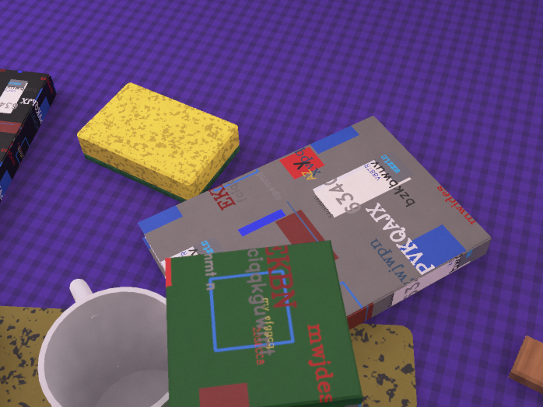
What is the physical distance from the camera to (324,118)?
1.966ft

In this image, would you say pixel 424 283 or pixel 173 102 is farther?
pixel 173 102

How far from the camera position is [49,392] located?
0.34 metres

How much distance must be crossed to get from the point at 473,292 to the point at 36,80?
1.317 feet

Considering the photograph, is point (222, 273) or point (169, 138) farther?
point (169, 138)

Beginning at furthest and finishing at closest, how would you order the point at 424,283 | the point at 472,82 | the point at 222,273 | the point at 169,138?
the point at 472,82 > the point at 169,138 > the point at 424,283 > the point at 222,273

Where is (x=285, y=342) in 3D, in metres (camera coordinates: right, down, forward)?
(0.005, 0.050, 0.251)

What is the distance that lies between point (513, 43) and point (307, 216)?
29.7cm

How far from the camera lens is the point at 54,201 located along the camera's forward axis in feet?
1.80

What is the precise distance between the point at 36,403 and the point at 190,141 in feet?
0.72

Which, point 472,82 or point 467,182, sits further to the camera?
point 472,82

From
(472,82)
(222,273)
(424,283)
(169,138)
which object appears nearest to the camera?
(222,273)

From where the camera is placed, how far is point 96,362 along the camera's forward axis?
0.42m

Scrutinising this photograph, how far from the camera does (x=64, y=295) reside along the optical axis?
0.50 metres

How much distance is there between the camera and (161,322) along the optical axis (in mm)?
395

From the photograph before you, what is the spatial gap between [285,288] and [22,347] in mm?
274

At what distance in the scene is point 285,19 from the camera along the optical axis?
685 mm

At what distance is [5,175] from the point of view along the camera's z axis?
21.82 inches

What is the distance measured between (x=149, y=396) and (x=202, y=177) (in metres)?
0.17

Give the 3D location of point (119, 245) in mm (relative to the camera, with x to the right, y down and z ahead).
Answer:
(-114, 31, 522)

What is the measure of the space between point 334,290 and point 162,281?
0.26m

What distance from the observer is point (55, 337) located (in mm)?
365

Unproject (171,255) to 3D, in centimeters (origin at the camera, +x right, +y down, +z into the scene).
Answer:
(-7.0, 3.6, 48.8)
